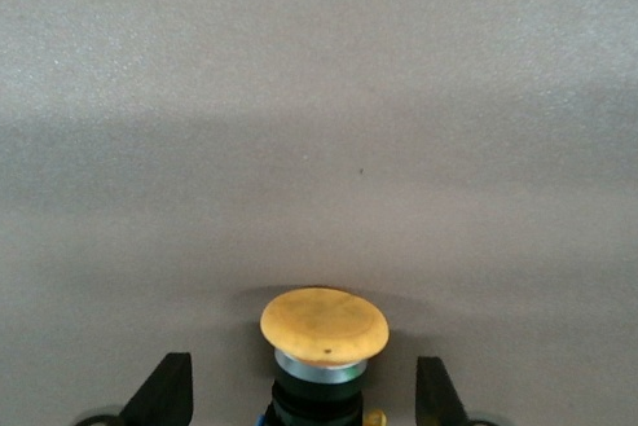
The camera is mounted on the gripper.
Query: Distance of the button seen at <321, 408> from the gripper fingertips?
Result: about 16 mm
